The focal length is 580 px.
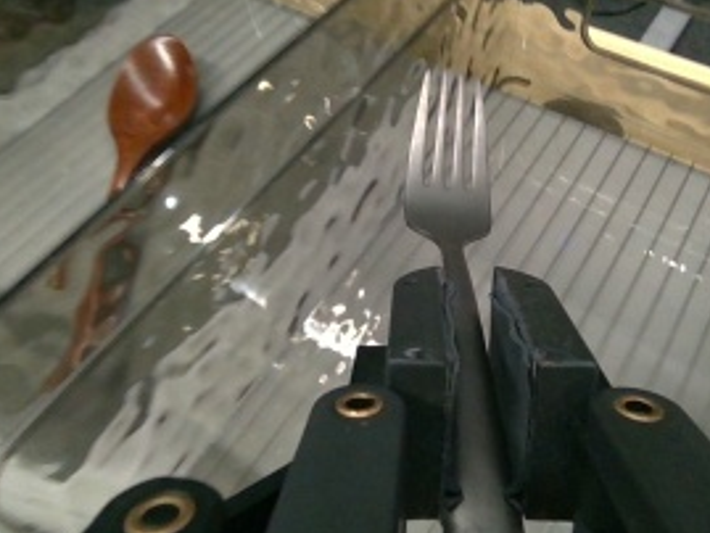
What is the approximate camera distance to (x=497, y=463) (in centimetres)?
7.8

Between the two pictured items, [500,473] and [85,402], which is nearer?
[500,473]

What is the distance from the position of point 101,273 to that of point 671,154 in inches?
9.20

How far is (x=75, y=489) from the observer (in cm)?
14.6

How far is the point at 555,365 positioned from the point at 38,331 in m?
0.15

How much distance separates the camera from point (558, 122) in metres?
0.26

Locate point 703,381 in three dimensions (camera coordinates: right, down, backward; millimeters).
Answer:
(124, 41, -192)

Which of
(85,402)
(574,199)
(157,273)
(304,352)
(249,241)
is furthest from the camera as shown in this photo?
(574,199)

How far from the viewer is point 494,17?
251 millimetres

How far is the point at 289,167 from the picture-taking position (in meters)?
0.17

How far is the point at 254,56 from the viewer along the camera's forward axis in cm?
31.1

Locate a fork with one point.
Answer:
(450, 193)

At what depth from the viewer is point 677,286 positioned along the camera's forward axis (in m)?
0.21

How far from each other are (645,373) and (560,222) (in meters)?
0.07

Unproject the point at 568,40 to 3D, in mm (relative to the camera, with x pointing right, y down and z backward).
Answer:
(95, -101, -248)

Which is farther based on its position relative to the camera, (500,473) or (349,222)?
(349,222)

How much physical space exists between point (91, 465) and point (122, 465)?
14 mm

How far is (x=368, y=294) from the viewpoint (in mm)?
225
